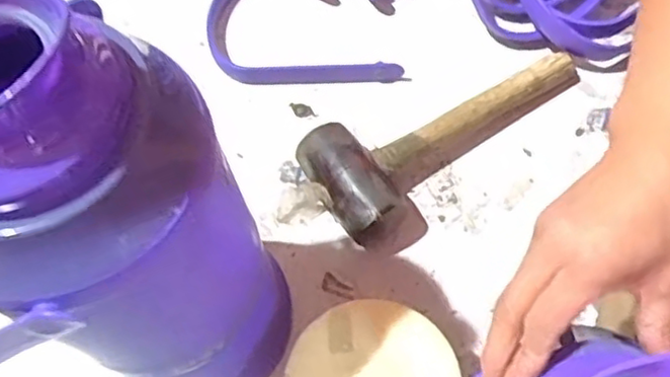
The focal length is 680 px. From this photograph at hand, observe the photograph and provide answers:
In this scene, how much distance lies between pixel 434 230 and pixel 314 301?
12.7cm

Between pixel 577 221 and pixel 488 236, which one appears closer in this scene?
pixel 577 221

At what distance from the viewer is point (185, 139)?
0.38 meters

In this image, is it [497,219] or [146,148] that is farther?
[497,219]

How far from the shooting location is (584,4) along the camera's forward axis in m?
0.69

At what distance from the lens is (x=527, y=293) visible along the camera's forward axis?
1.175 feet

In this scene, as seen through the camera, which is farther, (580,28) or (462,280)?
(580,28)

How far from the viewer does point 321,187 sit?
585 millimetres

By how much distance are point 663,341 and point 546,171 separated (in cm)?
29.8

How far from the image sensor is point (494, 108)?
63.9 cm

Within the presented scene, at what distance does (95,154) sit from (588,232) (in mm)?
255

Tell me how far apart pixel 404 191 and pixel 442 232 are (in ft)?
0.18

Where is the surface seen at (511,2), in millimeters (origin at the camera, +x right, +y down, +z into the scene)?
(190, -200, 726)

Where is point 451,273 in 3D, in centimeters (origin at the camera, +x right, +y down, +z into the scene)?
(10.3, 7.5, 59.9)

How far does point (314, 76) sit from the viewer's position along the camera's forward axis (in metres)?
0.69

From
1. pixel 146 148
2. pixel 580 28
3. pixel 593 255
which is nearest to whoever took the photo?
pixel 593 255

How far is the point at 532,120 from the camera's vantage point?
2.174 feet

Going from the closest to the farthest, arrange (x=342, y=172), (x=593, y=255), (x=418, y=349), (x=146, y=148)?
(x=593, y=255) < (x=146, y=148) < (x=418, y=349) < (x=342, y=172)

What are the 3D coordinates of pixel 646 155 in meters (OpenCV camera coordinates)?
(0.161, -0.017, 0.350)

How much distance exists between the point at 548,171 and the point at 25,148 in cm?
47.1

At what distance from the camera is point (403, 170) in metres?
0.62

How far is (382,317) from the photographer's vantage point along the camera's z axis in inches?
18.61

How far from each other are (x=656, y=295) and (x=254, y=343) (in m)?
0.28
